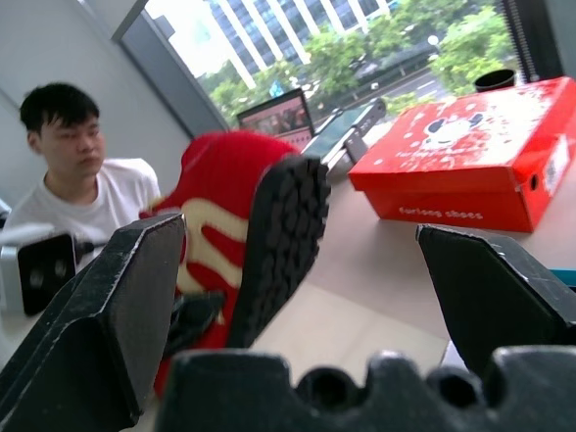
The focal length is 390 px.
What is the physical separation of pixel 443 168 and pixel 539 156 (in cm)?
8.8

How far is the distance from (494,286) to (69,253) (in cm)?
22.9

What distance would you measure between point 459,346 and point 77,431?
77 millimetres

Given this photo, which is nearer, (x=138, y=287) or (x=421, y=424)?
(x=421, y=424)

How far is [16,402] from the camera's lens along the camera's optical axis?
0.050 m

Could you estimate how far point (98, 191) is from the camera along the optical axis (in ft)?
3.309

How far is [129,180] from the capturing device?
1.075 meters

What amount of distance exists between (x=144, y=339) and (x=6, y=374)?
0.022 meters

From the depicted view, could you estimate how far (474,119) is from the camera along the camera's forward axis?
1.519 ft

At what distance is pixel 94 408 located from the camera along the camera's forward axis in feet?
0.203

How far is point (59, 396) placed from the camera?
0.056 metres

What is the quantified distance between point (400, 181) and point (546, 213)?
0.154 m

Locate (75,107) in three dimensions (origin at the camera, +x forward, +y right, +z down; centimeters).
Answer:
(87.4, -49.5, -25.4)

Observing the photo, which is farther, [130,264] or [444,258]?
[444,258]

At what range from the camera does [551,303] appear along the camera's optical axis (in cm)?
6.3

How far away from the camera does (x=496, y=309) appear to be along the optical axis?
0.245ft

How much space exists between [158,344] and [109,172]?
1.079 m

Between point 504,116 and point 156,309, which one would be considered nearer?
point 156,309

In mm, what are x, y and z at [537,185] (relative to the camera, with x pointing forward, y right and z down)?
(381, 244, -30)

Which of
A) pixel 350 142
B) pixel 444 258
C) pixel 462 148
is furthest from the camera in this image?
pixel 350 142

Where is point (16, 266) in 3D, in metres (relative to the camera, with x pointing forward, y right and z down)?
(0.203, -0.148, 0.028)

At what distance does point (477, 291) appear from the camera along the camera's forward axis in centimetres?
8.1

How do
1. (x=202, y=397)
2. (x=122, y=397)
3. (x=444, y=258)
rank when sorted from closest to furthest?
(x=202, y=397) < (x=122, y=397) < (x=444, y=258)
